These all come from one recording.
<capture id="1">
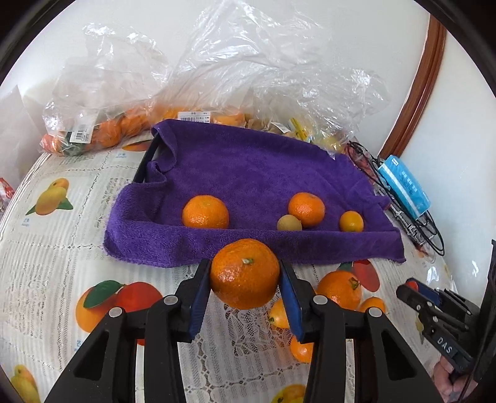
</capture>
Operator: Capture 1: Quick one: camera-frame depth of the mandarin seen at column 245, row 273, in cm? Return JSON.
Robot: {"answer_cm": 9.6}
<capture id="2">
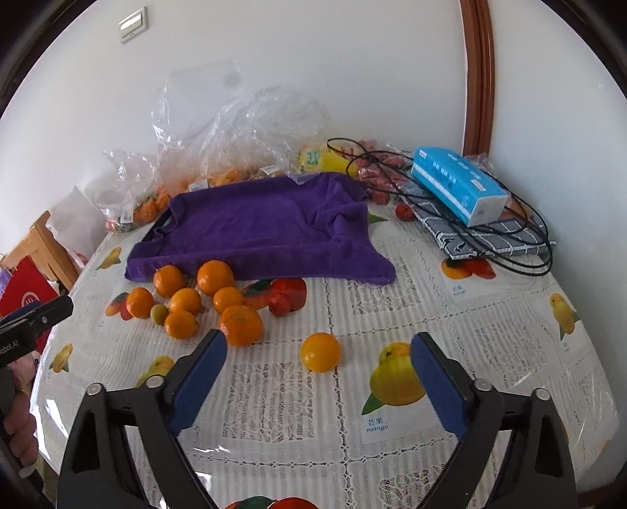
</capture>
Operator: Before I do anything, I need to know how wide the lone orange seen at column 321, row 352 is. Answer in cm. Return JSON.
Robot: {"answer_cm": 3.5}
